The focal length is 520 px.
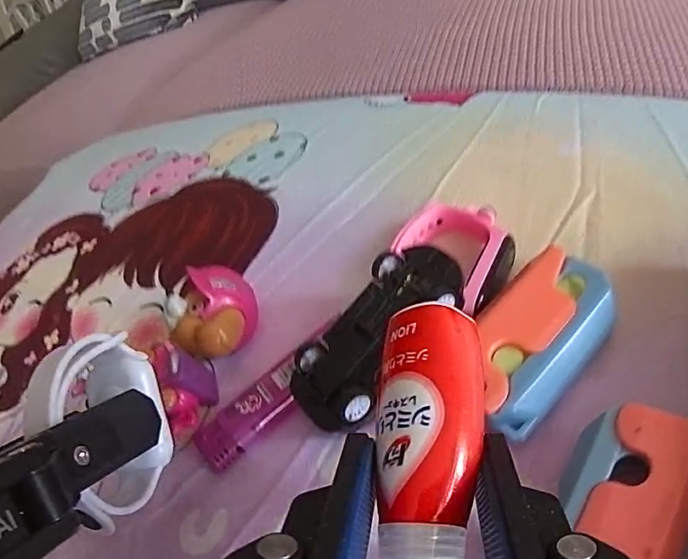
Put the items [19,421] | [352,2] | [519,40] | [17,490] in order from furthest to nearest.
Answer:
[352,2] > [519,40] > [19,421] > [17,490]

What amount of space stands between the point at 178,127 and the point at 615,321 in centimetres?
41.6

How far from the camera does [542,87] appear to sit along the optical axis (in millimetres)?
349

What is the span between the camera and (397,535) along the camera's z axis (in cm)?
9.9

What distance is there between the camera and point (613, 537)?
111 millimetres

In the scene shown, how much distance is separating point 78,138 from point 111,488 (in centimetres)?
67.9

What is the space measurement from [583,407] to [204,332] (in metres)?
0.146

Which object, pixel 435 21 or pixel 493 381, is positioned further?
pixel 435 21

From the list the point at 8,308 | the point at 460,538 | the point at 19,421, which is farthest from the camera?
the point at 8,308

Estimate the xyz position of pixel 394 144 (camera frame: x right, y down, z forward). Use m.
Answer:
(0.029, -0.080, 0.302)

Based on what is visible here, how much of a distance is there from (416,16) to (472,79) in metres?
0.168

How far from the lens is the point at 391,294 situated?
0.182 m

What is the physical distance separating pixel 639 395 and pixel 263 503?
0.137 m

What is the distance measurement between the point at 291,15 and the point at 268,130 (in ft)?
1.193

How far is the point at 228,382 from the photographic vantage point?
0.219 m

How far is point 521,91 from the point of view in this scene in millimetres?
355

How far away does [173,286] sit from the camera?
0.899 feet

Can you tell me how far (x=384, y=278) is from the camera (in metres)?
0.189

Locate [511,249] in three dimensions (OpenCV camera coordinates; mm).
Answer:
(68, -13, 207)

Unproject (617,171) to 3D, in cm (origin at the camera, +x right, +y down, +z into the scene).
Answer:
(13.1, -5.5, 22.6)

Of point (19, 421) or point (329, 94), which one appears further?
point (329, 94)

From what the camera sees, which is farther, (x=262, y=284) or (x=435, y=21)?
(x=435, y=21)

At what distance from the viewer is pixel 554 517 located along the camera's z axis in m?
0.083
